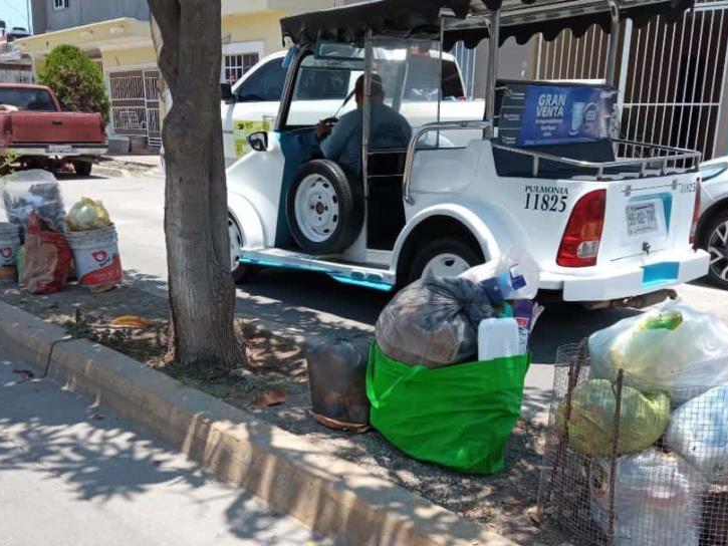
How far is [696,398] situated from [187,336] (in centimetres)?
283

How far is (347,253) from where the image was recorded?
20.6 feet

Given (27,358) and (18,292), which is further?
(18,292)

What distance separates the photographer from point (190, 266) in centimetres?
445

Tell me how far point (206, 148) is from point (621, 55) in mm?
9728

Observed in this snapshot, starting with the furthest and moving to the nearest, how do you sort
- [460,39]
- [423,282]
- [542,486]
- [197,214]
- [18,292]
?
1. [460,39]
2. [18,292]
3. [197,214]
4. [423,282]
5. [542,486]

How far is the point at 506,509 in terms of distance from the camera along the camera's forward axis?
308 centimetres

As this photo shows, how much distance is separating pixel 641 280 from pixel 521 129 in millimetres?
1297

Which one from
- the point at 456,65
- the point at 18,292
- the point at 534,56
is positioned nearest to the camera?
the point at 18,292

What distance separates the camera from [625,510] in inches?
106

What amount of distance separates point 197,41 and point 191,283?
4.39ft

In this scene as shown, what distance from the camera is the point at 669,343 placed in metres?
2.75

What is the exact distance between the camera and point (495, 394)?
3.23 metres

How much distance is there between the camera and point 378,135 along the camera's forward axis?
619 centimetres

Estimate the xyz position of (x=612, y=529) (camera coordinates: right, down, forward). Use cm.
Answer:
(85, 88, 269)

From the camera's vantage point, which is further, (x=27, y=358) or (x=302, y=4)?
(x=302, y=4)

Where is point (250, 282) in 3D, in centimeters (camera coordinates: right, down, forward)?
(-109, 9, 745)

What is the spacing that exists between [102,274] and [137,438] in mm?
2765

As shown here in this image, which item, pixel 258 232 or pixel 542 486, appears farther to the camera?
pixel 258 232

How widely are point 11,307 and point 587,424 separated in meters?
4.52

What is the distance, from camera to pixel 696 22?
1172cm

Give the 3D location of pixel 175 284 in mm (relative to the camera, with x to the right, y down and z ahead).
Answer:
(-1100, 67, 4515)

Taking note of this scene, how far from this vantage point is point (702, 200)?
7.43 meters
